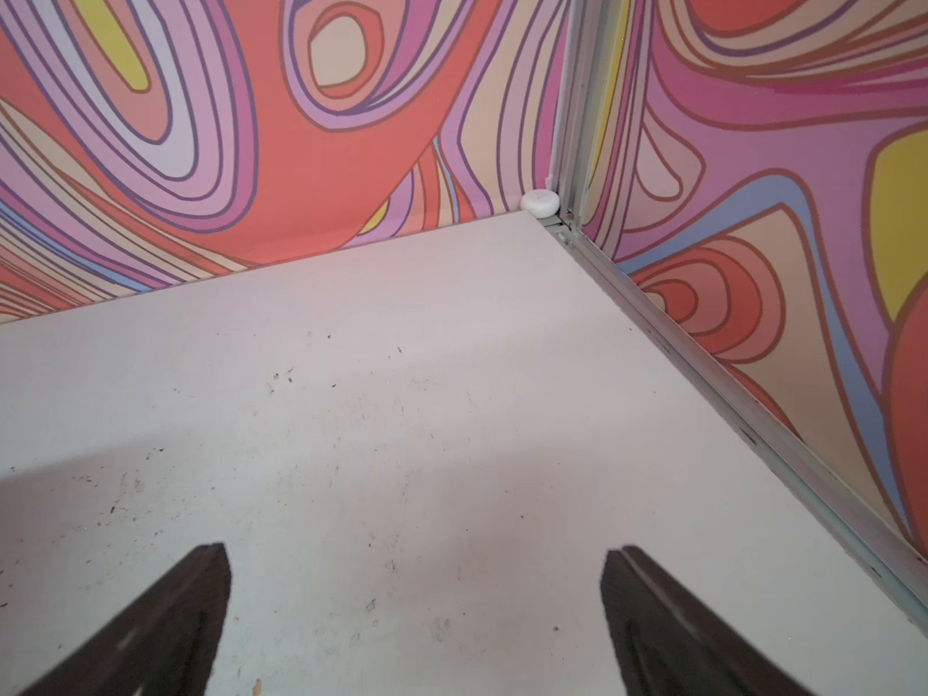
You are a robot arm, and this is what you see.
Straight-line range from the fingertips to the metal rail near 789,440: 31 cm.
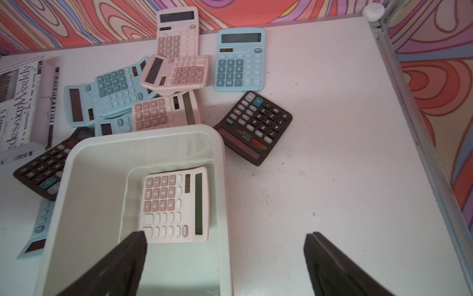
Straight-line range from the fingertips to the pink calculator near 174,205: 24 cm.
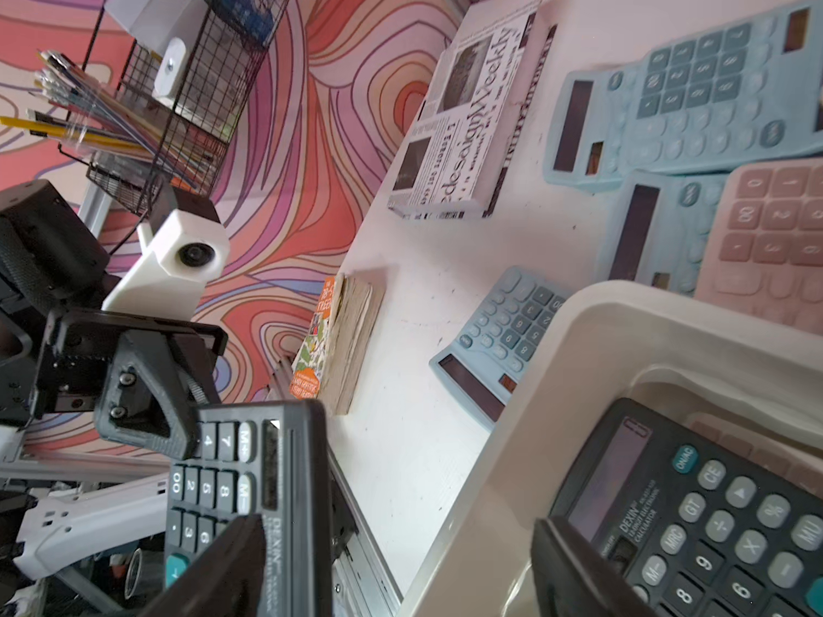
Straight-line range from the fingertips to the box near 609,318: 16 cm.
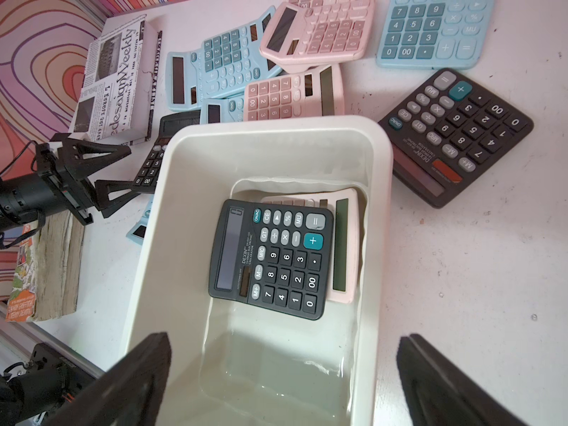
Straight-line range from the fingertips to the cream-white box near 276,123: 17 cm.
